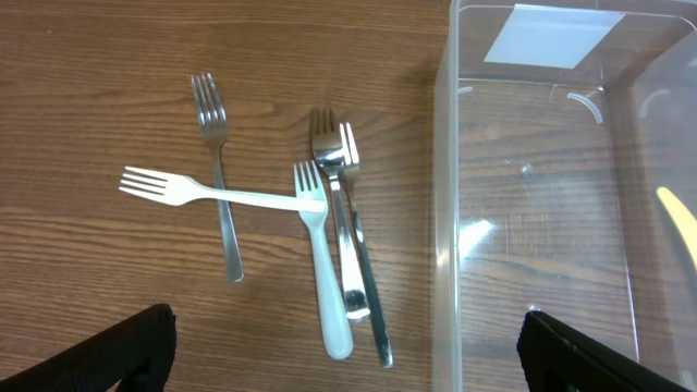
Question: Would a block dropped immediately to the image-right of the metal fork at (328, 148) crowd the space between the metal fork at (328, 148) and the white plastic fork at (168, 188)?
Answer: no

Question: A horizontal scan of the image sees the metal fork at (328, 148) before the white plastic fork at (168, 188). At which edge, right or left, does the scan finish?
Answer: left

